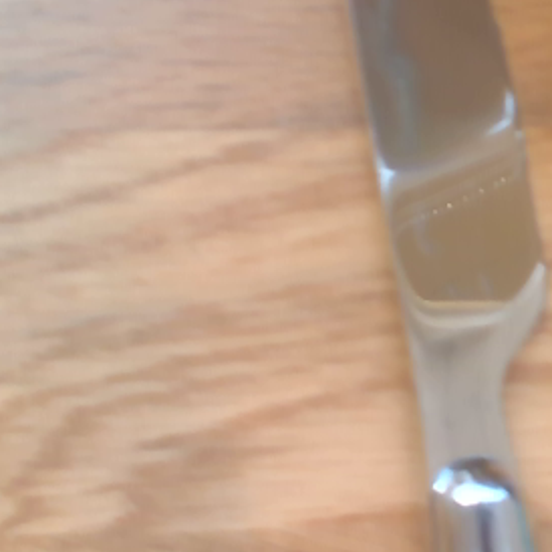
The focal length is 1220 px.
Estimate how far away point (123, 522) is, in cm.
14.7
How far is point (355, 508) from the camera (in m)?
0.15
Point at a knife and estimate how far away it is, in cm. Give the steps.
Location: (434, 63)
Opposite edges: (399, 287), (545, 266)
Size in pixels = √((545 - 399)² + (287 - 266)²) = 148 px
Real size ≈ 1.8 cm
Depth = focal length × real size / size in pixels = 1220 × 1.8 / 148 = 14.8 cm
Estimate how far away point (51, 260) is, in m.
0.15
